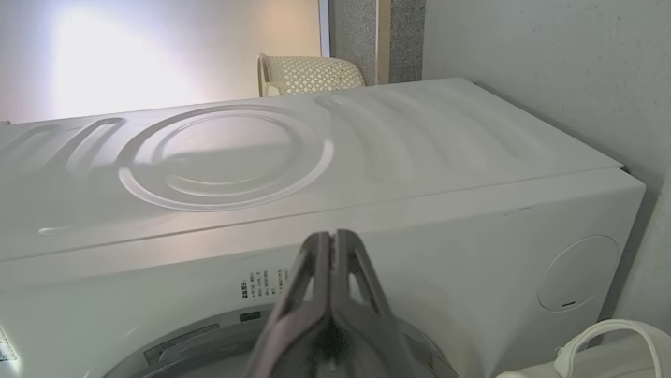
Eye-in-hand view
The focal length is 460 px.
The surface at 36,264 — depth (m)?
0.408 metres
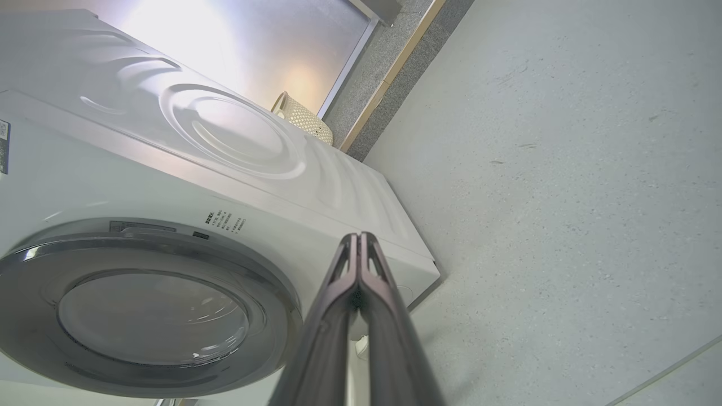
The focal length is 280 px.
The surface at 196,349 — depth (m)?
0.587 metres
